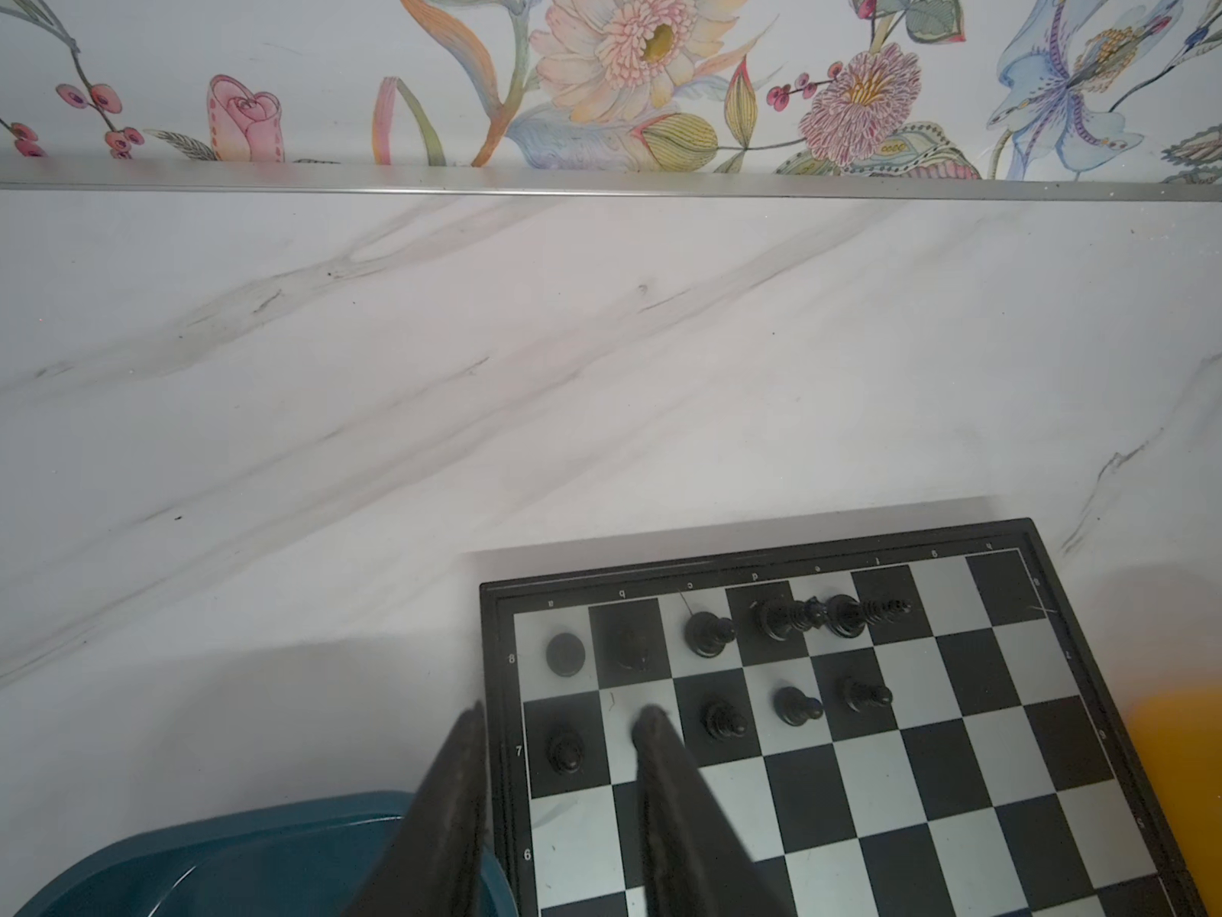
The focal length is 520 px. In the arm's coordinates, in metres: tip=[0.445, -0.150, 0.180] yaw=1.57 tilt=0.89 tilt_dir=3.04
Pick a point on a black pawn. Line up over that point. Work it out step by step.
Black pawn: at (797, 708)
Spot straight below the gripper: (517, 713)
Offset right in the image ≈ 0.127 m
Offset up in the image ≈ 0.000 m
Image right, in the arm's axes = (cos(yaw), sin(yaw)) = (cos(1.57), sin(1.57)) = (0.001, 1.000)
Image up, in the arm's axes = (-sin(yaw), cos(yaw)) = (-1.000, 0.001)
Move = offset right × image right + offset up × image up = 0.127 × (0.001, 1.000) + 0.000 × (-1.000, 0.001) = (0.000, 0.127) m
New position = tip + move = (0.445, -0.150) + (0.000, 0.127) = (0.445, -0.023) m
Length of the move = √(0.000² + 0.127²) = 0.127 m
Already lined up (within 0.02 m)? 0.127 ≥ 0.02, so no
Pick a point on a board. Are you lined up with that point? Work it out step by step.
Board: at (961, 800)
Spot straight below the gripper: (517, 713)
Offset right in the image ≈ 0.207 m
Offset up in the image ≈ -0.037 m
Image right, in the arm's axes = (cos(yaw), sin(yaw)) = (cos(1.57), sin(1.57)) = (0.001, 1.000)
Image up, in the arm's axes = (-sin(yaw), cos(yaw)) = (-1.000, 0.001)
Move = offset right × image right + offset up × image up = 0.207 × (0.001, 1.000) + (-0.037) × (-1.000, 0.001) = (0.037, 0.207) m
New position = tip + move = (0.445, -0.150) + (0.037, 0.207) = (0.482, 0.057) m
Length of the move = √(0.037² + 0.207²) = 0.210 m
Lined up (within 0.02 m)? 0.210 ≥ 0.02, so no
